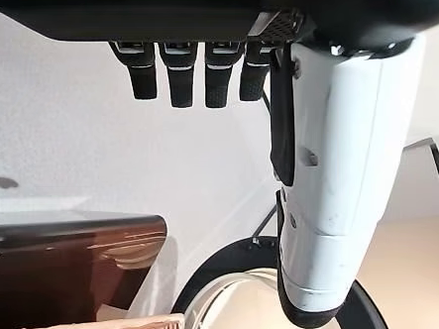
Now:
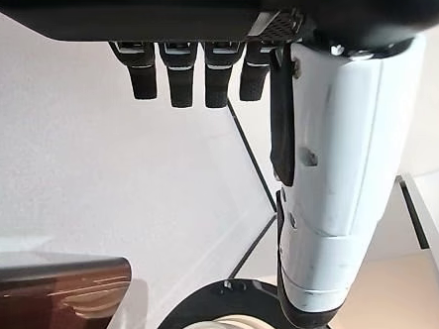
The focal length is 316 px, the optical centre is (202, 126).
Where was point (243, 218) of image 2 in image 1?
[266, 180]
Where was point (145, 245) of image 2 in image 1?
[173, 205]
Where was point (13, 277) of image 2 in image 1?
[62, 232]
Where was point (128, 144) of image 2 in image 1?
[154, 109]
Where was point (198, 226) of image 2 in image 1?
[223, 188]
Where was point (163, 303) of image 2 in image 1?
[192, 258]
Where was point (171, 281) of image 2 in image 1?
[199, 239]
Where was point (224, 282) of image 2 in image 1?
[252, 239]
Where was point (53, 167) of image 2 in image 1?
[85, 133]
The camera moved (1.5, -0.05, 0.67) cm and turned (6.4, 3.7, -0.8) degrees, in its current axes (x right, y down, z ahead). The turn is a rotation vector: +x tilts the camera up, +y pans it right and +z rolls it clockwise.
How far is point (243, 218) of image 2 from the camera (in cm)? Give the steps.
Match in image 1: (266, 180)
Lens distortion: small
Without the rotation = (266, 180) rotated by (-6.4, -3.7, 0.8) degrees = (245, 217)
Disparity in x = 245 - 243 = 2 px, too small to triangulate
Depth by eye ≈ 156.6 cm
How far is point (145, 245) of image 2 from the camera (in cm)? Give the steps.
Match in image 1: (173, 205)
Lens distortion: small
Without the rotation = (173, 205) rotated by (-6.4, -3.7, 0.8) degrees = (149, 244)
Disparity in x = 149 - 145 = 4 px, too small to triangulate
Depth by eye ≈ 101.0 cm
